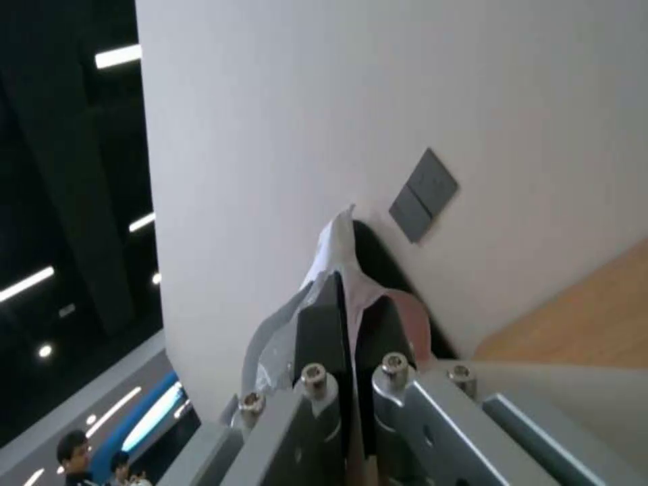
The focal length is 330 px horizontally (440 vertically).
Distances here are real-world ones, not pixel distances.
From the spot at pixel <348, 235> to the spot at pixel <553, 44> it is 51.4 cm.
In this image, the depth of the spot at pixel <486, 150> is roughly 61.8 cm.
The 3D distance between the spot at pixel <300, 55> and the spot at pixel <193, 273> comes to 161.4 cm.
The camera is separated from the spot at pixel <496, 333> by 71.4 cm.
